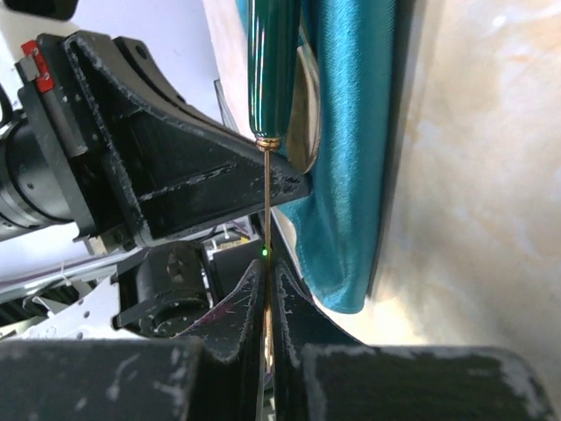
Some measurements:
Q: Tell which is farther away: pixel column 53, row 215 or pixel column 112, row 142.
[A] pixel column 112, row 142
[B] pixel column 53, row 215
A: B
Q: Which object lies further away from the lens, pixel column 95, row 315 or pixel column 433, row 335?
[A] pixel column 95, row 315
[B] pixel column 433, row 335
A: A
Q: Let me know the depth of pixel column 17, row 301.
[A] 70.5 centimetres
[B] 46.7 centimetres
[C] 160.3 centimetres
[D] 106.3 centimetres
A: A
